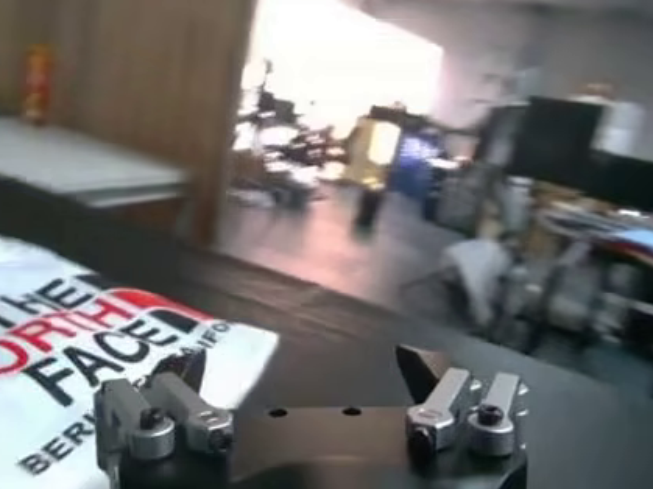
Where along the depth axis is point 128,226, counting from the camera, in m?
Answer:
0.578 m, roughly.
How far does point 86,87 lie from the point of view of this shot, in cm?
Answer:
157.1 cm, roughly.
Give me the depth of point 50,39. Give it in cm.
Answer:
159.9 cm.
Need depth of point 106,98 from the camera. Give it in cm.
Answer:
Point 106,98 sits about 155.6 cm away.
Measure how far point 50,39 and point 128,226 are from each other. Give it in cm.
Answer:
Roughly 139.2 cm in a straight line.
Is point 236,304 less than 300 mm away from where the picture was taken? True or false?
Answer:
False
